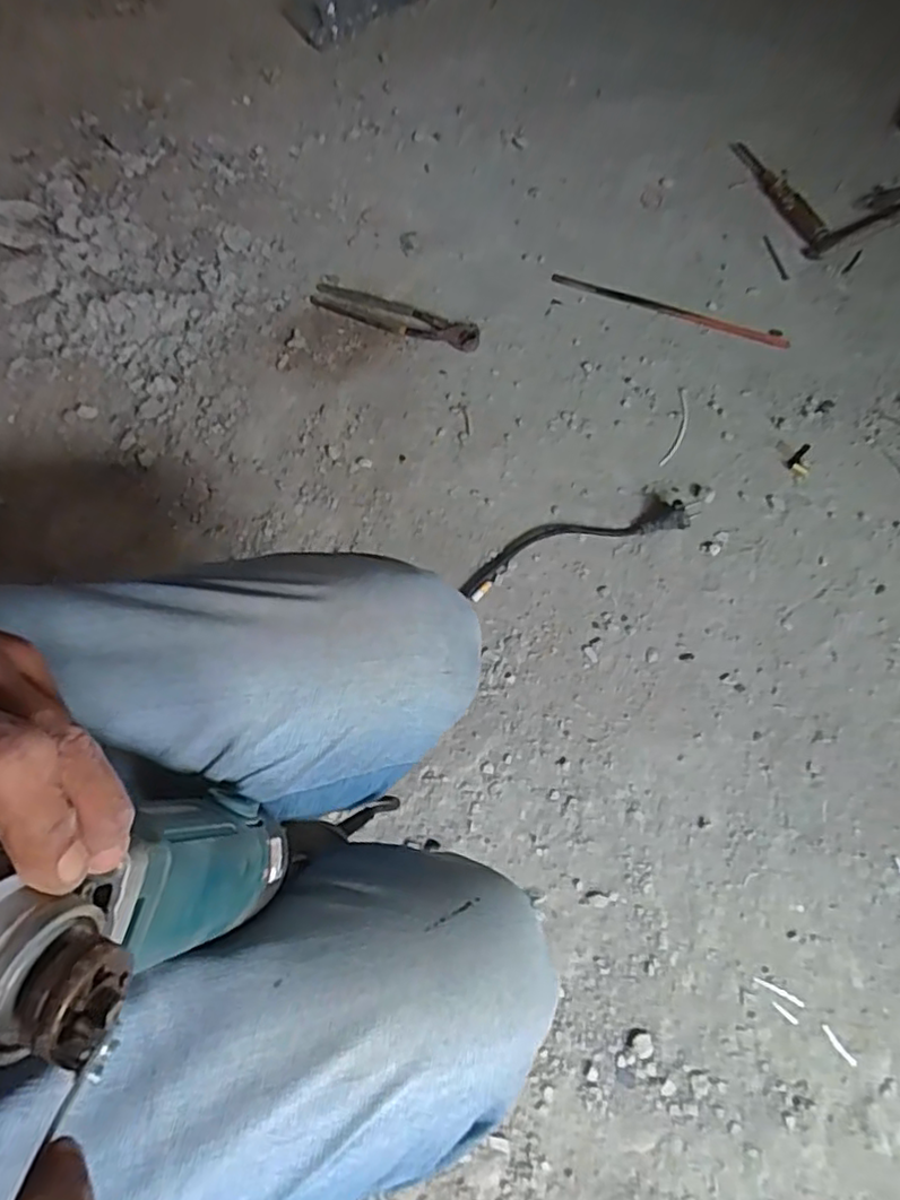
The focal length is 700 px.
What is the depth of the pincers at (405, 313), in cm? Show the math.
Edges: (311, 295), (479, 344)
True size ≈ 22.1 cm
Apparent size = √((479 - 311)² + (344 - 295)²) = 175 px
Depth = focal length × true size / apparent size = 700 × 22.1 / 175 = 88.4 cm
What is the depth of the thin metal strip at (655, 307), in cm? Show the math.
Edges: (551, 280), (789, 343)
True size ≈ 31.7 cm
Apparent size = √((789 - 551)² + (343 - 280)²) = 246 px
Depth = focal length × true size / apparent size = 700 × 31.7 / 246 = 90.2 cm
